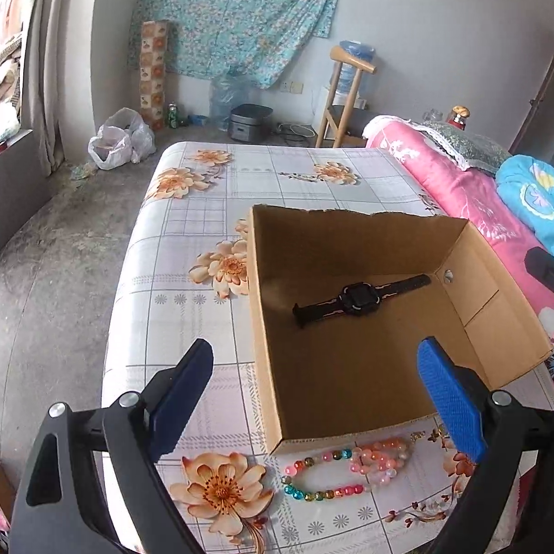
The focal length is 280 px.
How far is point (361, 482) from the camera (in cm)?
21.2
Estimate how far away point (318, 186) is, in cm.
54.8
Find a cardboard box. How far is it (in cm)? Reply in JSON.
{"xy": [333, 378], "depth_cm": 28.4}
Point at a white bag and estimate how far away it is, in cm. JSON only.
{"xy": [125, 138], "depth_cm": 113.4}
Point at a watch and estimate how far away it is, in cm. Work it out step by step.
Location: (361, 298)
Opposite edges: (358, 282), (366, 314)
Apparent size = √((366 - 358)² + (314 - 282)²) = 33 px
True size ≈ 4.2 cm
Distance = focal length × true size / apparent size = 280 × 4.2 / 33 = 35.6 cm
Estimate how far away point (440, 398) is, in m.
0.091
